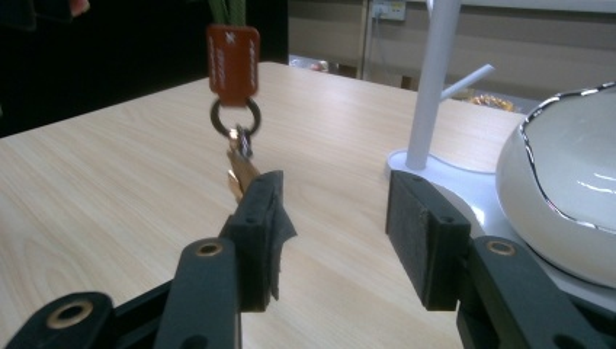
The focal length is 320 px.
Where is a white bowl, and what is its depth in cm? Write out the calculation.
Pixel: (571, 181)
Edges: (555, 96), (555, 265)
Span in the image = 265 − 96 = 169 px
Physical span ≈ 11.2 cm
Depth = focal length × physical span ÷ span in the image = 320 × 11.2 ÷ 169 = 21.2 cm
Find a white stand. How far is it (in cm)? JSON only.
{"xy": [435, 80], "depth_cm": 26.6}
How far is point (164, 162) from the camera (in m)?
0.351
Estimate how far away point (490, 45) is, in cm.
145.1
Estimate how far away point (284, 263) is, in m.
0.231
